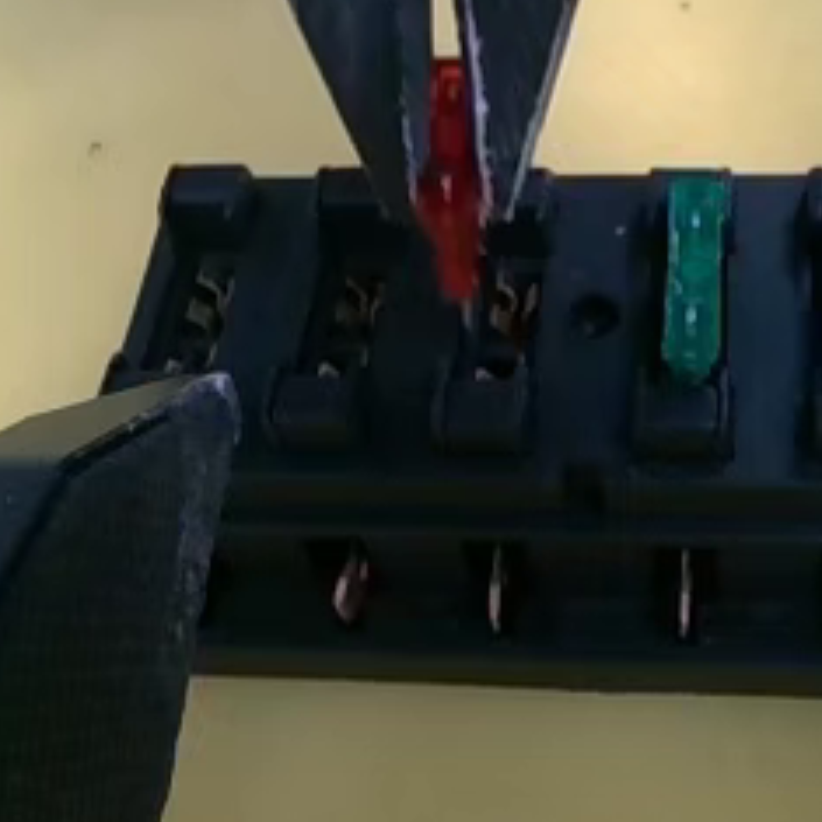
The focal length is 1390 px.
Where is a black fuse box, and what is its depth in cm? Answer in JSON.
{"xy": [487, 501], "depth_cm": 11.8}
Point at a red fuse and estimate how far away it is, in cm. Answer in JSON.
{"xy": [449, 204], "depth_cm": 10.6}
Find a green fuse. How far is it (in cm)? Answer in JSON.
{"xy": [697, 204], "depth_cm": 12.3}
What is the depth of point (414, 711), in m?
0.132
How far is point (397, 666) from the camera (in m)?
0.128
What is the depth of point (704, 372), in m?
0.115
